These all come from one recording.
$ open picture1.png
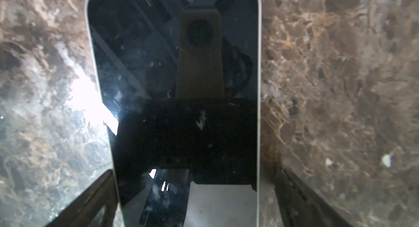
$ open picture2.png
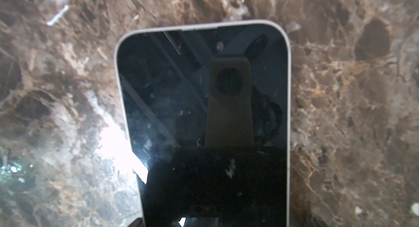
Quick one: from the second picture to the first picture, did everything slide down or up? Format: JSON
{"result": "up"}
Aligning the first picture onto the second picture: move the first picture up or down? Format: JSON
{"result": "down"}
